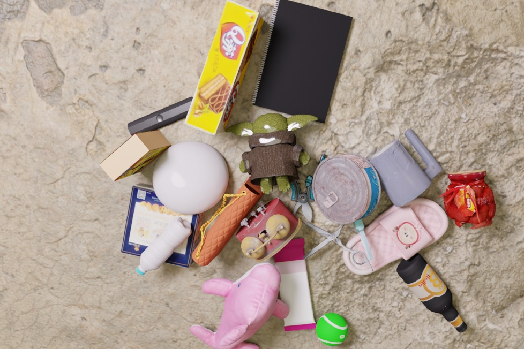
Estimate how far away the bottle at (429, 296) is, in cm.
98.3
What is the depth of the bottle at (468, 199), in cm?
93.2
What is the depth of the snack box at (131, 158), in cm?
93.6
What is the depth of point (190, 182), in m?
0.93
